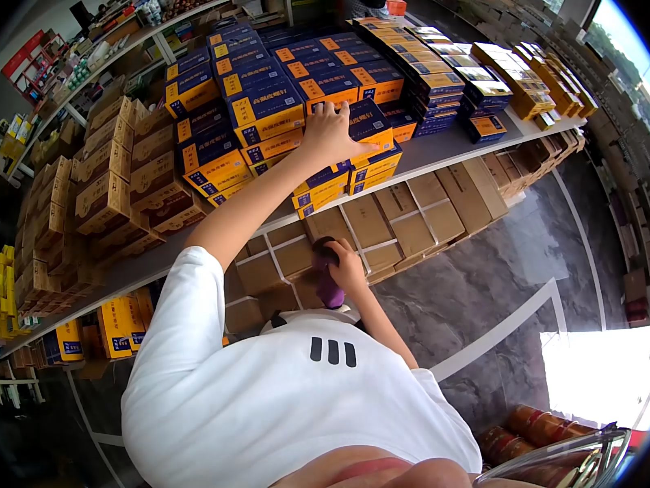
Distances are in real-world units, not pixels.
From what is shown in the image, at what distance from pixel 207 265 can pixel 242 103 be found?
0.969ft

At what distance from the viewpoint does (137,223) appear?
0.444 metres

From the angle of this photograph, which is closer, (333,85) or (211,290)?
(211,290)

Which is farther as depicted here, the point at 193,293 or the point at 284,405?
the point at 193,293

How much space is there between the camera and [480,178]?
0.901m

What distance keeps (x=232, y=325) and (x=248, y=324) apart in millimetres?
63

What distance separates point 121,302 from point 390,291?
5.612 ft

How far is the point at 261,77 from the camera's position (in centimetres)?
39.7

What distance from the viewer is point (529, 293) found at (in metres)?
1.591

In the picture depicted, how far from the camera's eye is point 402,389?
0.841 ft

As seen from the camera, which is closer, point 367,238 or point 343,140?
point 343,140

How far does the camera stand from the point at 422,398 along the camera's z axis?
0.250 metres

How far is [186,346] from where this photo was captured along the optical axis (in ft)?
0.710

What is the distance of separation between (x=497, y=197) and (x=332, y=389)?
1079mm

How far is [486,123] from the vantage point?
60.4cm

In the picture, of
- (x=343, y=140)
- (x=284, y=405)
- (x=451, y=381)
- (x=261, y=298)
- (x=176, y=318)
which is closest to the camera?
(x=284, y=405)

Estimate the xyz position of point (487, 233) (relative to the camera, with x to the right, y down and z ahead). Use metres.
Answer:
(1.339, -0.083, 1.740)

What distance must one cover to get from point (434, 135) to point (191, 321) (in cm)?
75.1

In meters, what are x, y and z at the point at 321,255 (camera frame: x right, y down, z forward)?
(-0.007, 0.025, 0.561)

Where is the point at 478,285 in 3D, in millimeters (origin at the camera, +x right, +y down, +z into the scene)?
(1167, 312, 1621)

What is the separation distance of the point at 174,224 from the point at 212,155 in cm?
22.5

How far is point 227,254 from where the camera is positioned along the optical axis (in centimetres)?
35.8

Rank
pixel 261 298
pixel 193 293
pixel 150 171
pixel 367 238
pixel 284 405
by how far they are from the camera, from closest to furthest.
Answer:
pixel 284 405 → pixel 193 293 → pixel 150 171 → pixel 367 238 → pixel 261 298
